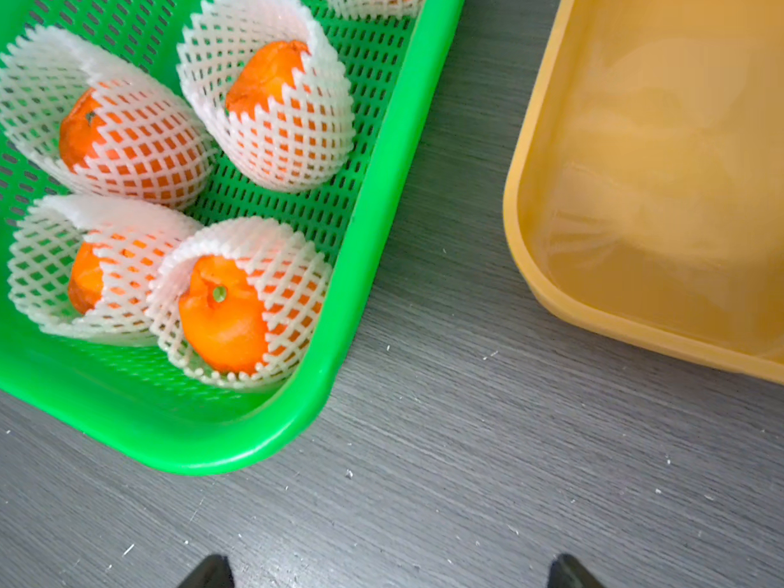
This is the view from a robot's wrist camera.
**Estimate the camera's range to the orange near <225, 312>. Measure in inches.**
7.6 in

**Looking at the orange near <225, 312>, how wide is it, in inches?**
2.0 in

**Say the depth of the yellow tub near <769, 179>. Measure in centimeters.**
21.5 cm

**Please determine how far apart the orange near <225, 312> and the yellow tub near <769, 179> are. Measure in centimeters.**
27.4 cm

